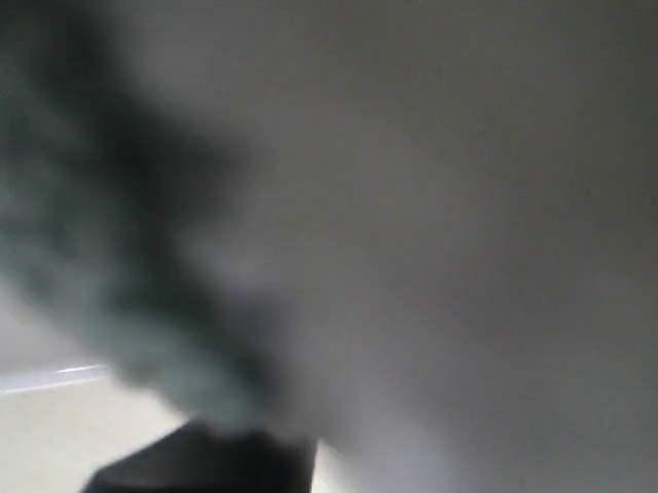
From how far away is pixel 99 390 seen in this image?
0.512ft

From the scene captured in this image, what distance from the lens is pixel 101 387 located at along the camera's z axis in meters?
0.156

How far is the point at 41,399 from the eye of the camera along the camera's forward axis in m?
0.147

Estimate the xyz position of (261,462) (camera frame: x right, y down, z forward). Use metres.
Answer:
(-0.008, 0.027, 0.058)

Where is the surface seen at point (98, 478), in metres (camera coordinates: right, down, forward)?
(-0.024, 0.027, 0.055)

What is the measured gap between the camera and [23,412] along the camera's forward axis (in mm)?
145

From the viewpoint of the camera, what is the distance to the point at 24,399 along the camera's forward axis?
0.144m

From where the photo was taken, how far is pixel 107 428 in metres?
0.161

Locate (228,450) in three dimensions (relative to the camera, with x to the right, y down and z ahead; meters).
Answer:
(-0.012, 0.027, 0.061)

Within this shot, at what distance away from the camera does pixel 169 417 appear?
0.173 metres

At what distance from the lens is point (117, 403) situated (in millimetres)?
161

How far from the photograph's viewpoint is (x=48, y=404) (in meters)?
0.148
